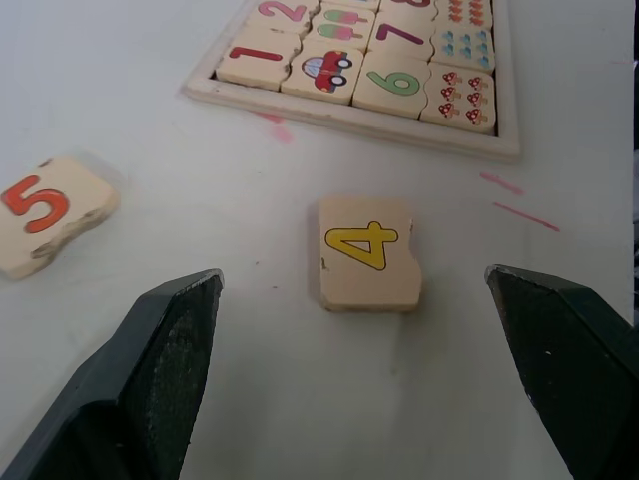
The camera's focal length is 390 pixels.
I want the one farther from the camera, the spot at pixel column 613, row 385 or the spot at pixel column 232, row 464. The spot at pixel column 232, row 464
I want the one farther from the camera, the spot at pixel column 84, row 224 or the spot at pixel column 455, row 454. The spot at pixel column 84, row 224
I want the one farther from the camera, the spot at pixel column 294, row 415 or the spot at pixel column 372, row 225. The spot at pixel column 372, row 225
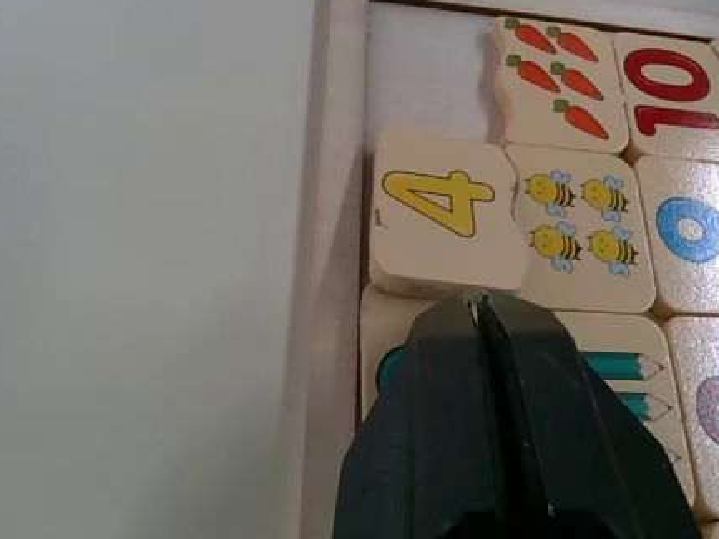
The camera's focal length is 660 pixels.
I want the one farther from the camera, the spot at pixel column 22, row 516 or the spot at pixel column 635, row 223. The spot at pixel column 635, row 223
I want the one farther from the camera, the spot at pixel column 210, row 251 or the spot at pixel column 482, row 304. The spot at pixel column 210, row 251
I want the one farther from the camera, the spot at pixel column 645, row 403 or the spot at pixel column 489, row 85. The spot at pixel column 489, row 85
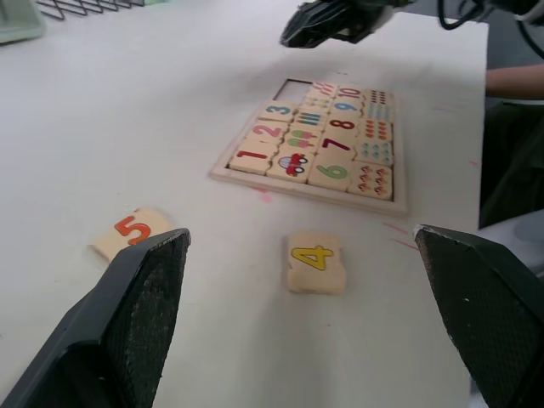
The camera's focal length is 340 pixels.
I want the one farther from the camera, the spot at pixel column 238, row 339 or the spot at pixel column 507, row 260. The spot at pixel column 238, row 339
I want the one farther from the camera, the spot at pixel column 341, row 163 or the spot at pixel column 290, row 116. The spot at pixel column 290, row 116
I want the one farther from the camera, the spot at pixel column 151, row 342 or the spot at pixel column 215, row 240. The spot at pixel column 215, row 240
